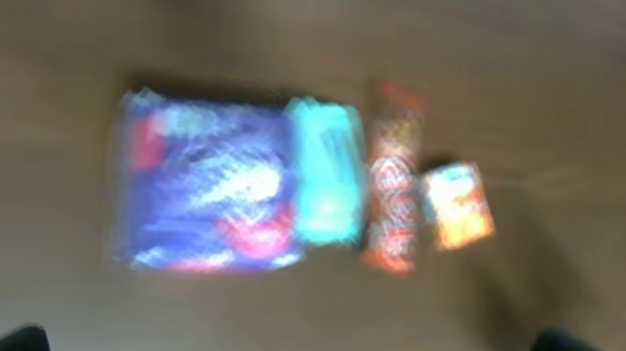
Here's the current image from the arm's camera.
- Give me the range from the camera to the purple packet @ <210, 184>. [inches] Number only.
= 14.1
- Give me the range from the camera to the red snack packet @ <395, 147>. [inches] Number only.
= 19.6
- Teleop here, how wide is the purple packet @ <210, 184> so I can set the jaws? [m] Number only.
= 0.125
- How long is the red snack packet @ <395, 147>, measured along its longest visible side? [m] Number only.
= 0.188
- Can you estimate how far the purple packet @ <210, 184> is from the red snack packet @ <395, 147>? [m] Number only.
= 0.217
